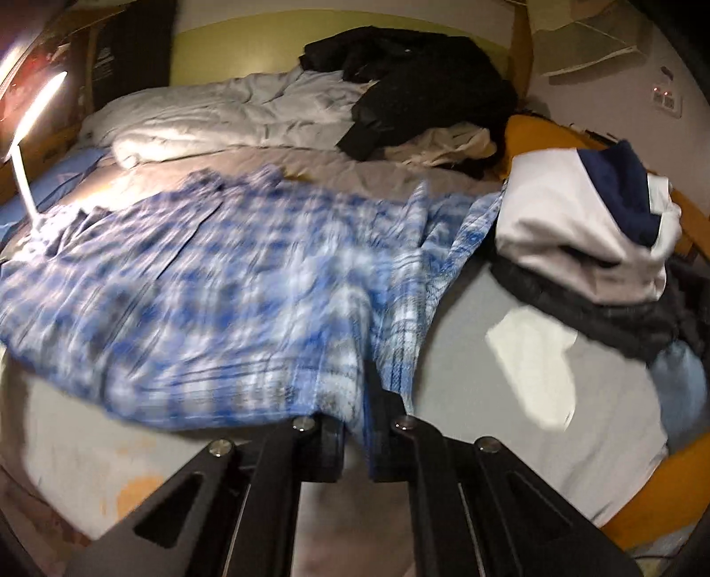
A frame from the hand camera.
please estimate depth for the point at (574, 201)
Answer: ~17.3 cm
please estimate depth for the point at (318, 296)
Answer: ~19.3 cm
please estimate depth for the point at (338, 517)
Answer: ~11.5 cm
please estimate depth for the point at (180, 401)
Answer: ~12.8 cm
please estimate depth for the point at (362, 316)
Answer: ~17.8 cm
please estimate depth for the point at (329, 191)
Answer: ~40.8 cm
